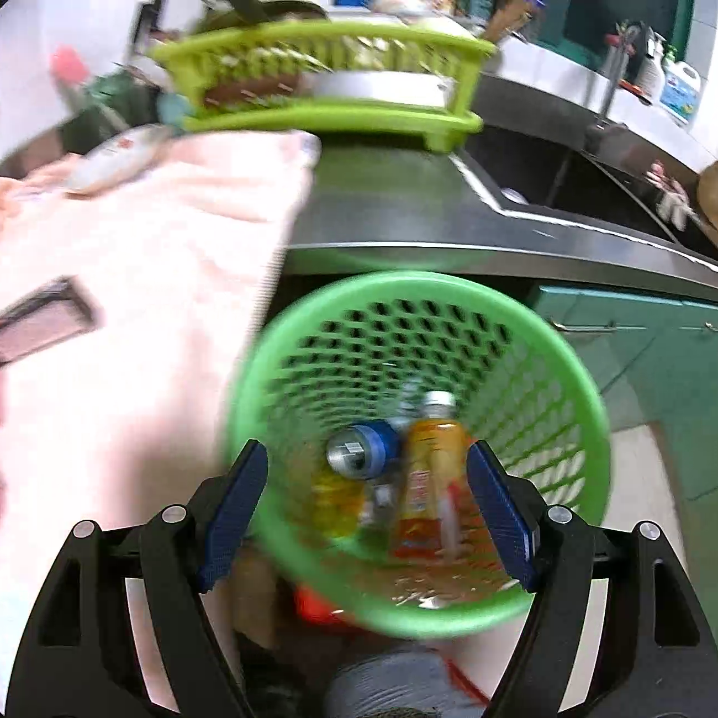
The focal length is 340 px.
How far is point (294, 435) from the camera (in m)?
0.295
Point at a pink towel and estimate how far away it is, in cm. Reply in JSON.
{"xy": [110, 429], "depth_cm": 14.9}
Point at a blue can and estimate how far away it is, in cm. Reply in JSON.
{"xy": [362, 449], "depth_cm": 34.1}
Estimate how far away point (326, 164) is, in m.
0.352
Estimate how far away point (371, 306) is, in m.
0.295
